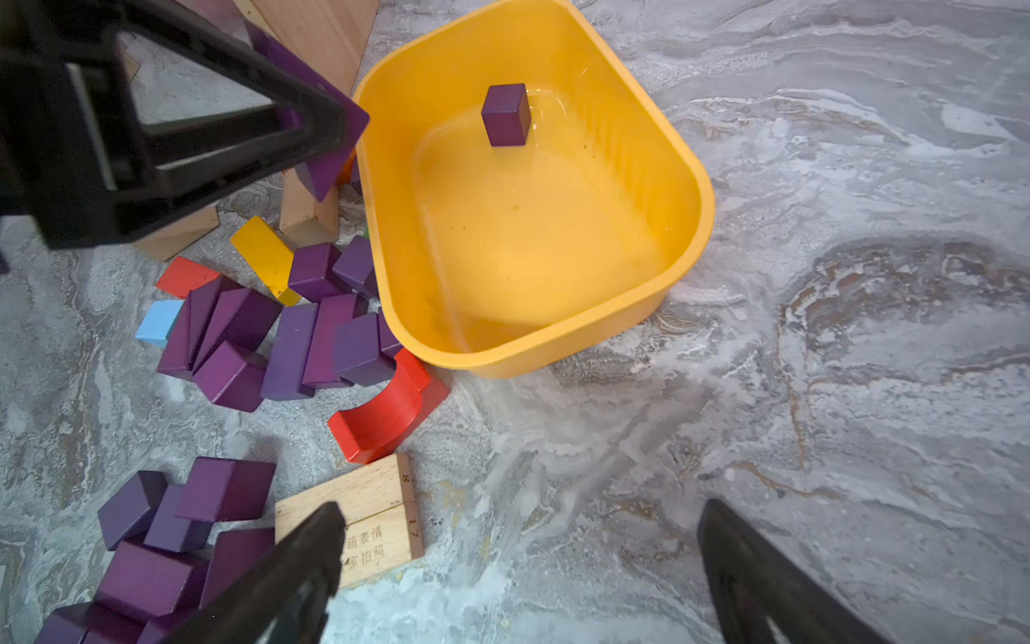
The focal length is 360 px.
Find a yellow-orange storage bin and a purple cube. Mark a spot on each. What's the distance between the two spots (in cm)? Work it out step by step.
Yellow-orange storage bin: at (534, 247), depth: about 24.6 cm
Purple cube: at (506, 105), depth: about 26.5 cm
Offset in the image plane: about 10.2 cm
Depth offset = 26.5 - 24.6 = 1.9 cm
Total distance = sqrt(offset in the image plane^2 + depth offset^2) = sqrt(10.2^2 + 1.9^2) = 10.4 cm
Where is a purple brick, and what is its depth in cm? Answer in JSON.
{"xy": [126, 513], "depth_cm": 22.1}
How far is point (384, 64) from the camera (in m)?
0.262
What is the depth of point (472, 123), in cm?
30.8
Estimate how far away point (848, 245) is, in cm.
20.4
